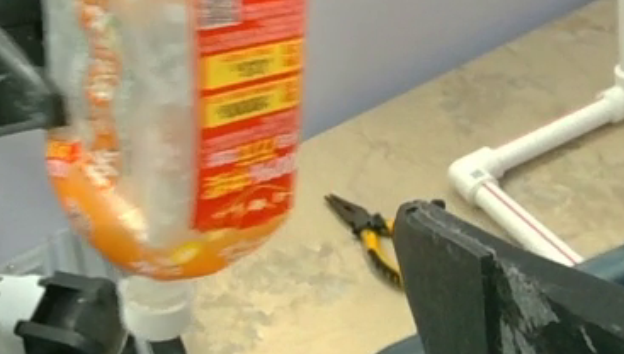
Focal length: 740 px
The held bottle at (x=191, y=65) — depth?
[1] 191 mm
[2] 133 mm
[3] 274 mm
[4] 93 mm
1
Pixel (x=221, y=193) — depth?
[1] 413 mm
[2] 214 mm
2
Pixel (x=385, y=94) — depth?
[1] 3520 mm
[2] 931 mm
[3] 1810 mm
2
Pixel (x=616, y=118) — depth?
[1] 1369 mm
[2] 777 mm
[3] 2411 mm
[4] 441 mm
2
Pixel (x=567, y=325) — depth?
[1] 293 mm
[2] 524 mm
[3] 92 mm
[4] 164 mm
3
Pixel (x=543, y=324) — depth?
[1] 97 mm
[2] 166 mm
1
